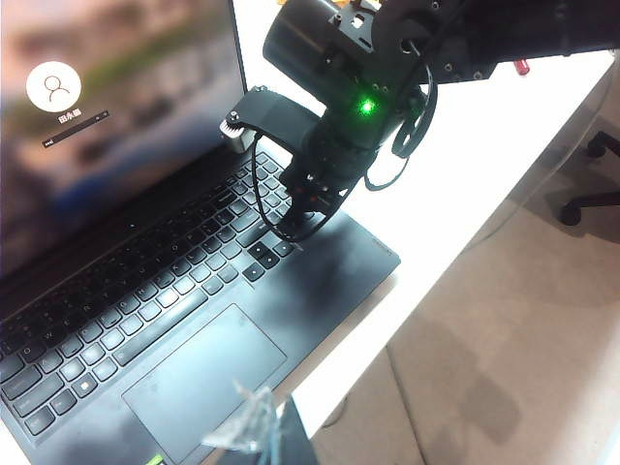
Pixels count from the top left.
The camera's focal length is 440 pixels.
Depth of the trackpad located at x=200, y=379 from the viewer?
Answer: It's roughly 38.1 cm from the lens.
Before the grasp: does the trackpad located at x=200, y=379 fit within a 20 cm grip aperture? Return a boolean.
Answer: True
